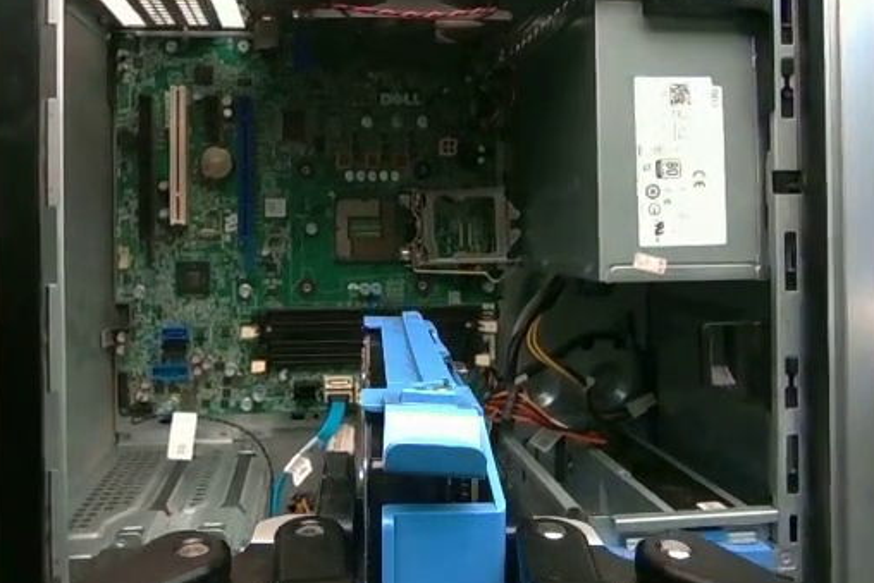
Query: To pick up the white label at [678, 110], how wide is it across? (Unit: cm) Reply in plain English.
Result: The white label at [678, 110] has a width of 4.2 cm.
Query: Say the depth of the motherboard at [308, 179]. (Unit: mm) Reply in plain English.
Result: Measured from the camera, the motherboard at [308, 179] is 438 mm away.
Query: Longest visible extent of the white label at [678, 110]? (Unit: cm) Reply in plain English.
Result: Tip to tip, the white label at [678, 110] measures about 7.7 cm.
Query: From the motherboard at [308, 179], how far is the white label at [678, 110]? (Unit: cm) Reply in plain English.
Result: Measured in 3D, the distance from the motherboard at [308, 179] to the white label at [678, 110] is 22.3 cm.
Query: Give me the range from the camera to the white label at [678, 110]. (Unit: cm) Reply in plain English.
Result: The white label at [678, 110] appears at a camera distance of 31.2 cm.
